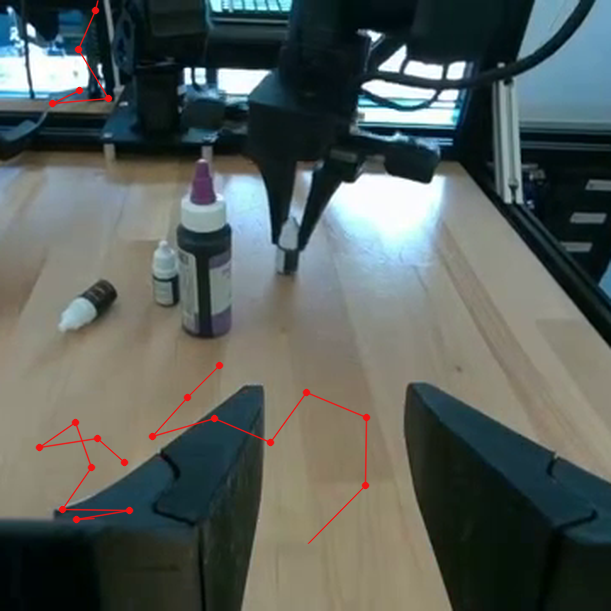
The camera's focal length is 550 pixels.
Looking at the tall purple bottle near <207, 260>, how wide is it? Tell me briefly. Somewhere near 33 millimeters.
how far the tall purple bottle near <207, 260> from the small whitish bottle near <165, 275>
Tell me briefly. ~61 millimeters
